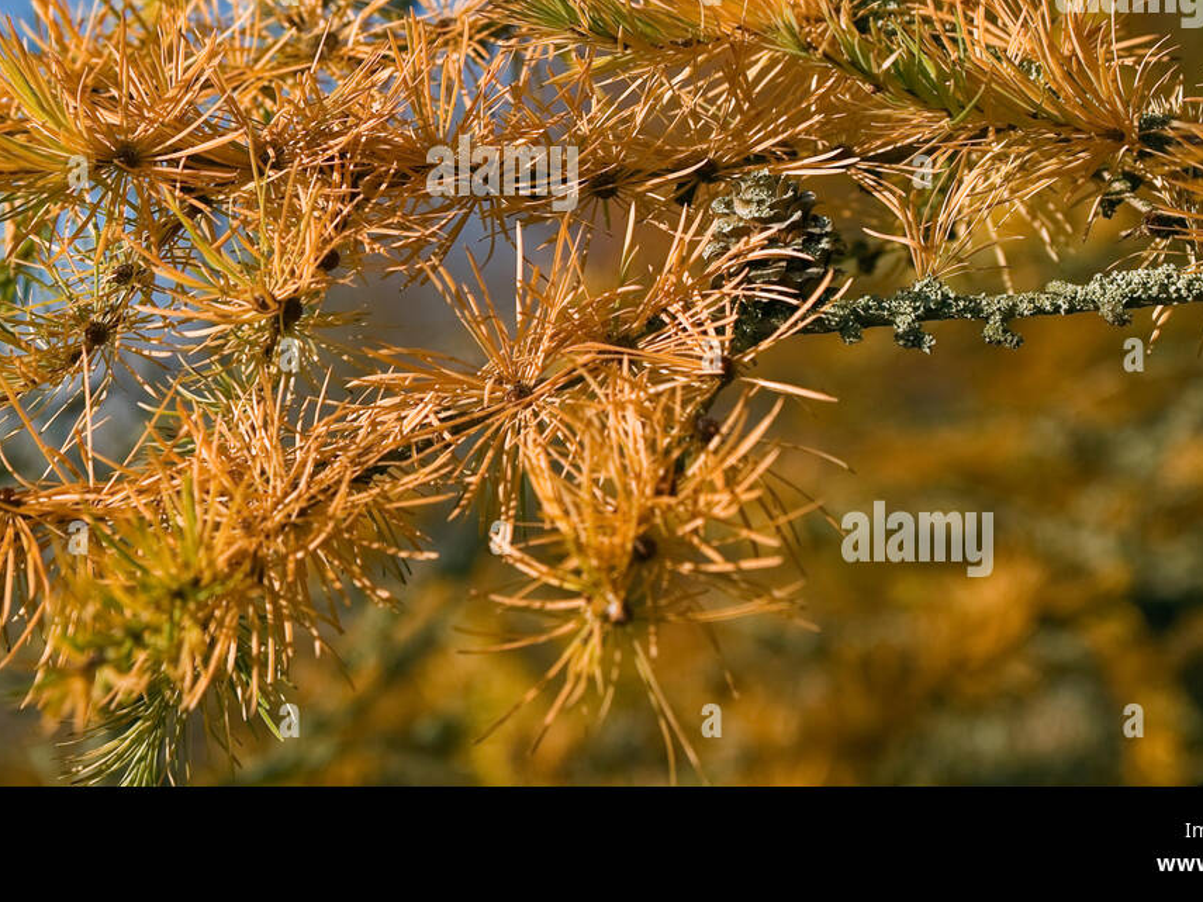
Question: How wide does the hand have to open to take the small pine cone near (774, 231), in metres?
Answer: Approximately 0.021 m.

